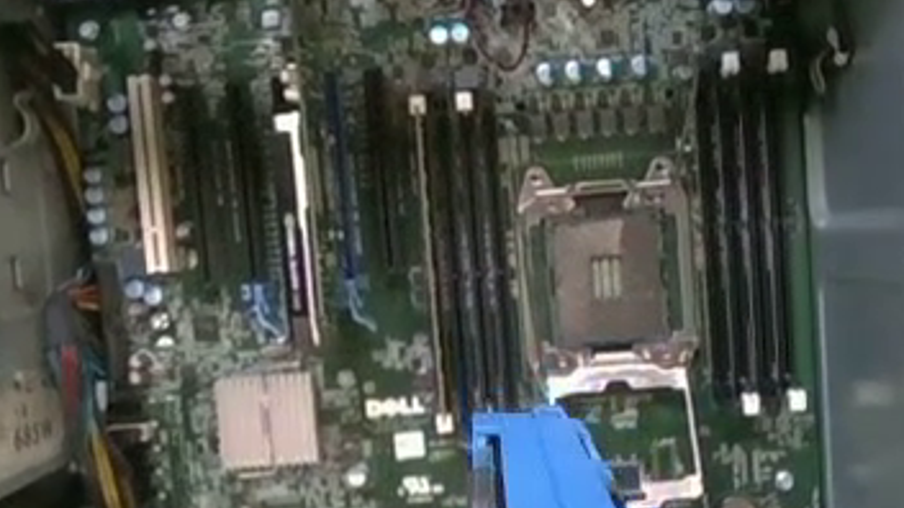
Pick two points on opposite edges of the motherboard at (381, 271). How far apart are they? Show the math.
Physical span ~ 31.9 cm
Edges: (103, 302), (807, 224)
Span in the image = sqrt((807 - 103)**2 + (302 - 224)**2) = 708 px
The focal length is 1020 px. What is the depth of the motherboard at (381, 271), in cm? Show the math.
Distance from the camera = focal length * physical span / span in the image = 1020 * 31.9 / 708 = 46.0 cm
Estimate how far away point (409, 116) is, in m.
0.455
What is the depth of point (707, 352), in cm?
46.4
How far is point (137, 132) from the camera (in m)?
0.446
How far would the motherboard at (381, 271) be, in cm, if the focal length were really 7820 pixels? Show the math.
Distance from the camera = focal length * physical span / span in the image = 7820 * 31.9 / 708 = 352.3 cm
